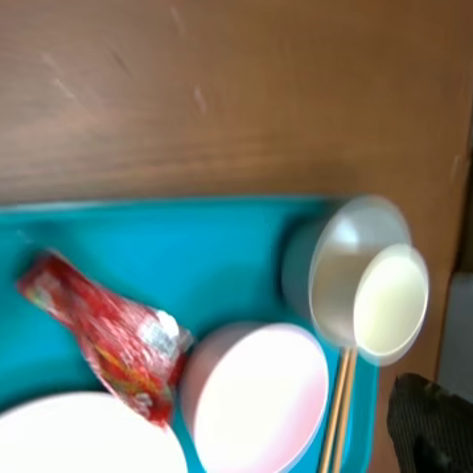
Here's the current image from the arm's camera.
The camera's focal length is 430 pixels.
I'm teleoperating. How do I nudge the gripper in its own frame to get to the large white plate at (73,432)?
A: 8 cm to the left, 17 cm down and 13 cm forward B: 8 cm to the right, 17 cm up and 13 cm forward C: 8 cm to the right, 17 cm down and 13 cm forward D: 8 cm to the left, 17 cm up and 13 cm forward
A: 8 cm to the left, 17 cm down and 13 cm forward
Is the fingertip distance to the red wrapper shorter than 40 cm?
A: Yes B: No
A: Yes
